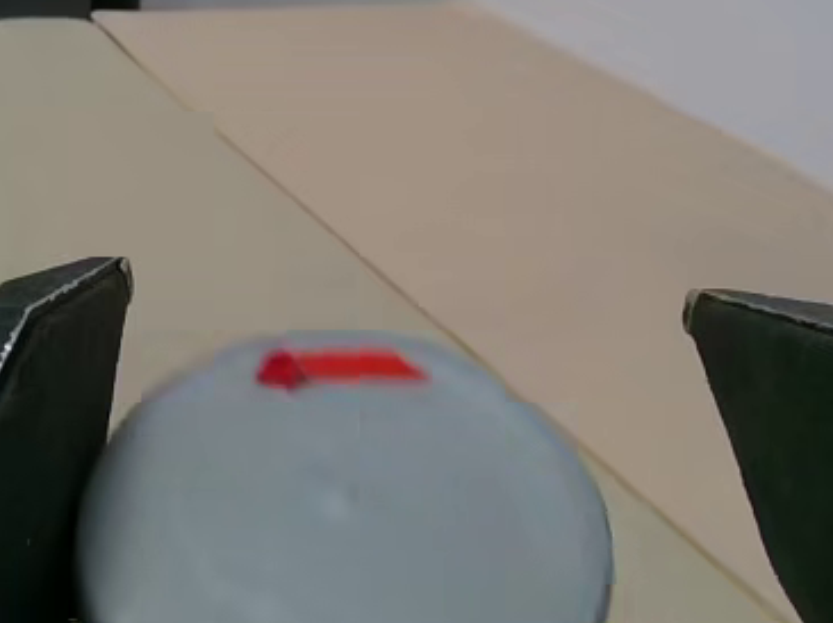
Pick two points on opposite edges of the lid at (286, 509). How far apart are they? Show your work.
Real span ≈ 4.3 cm
Endpoints: (102, 462), (605, 590)
Span in the image = sqrt((605 - 102)^2 + (590 - 462)^2) = 519 px
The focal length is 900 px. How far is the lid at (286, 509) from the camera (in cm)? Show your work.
Depth = focal length * real span / span in the image = 900 * 4.3 / 519 = 7.5 cm
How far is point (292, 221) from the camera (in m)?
0.455
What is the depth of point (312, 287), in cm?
40.4
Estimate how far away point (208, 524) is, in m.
0.066
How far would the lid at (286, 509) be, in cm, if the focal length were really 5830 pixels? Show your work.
Depth = focal length * real span / span in the image = 5830 * 4.3 / 519 = 48.3 cm
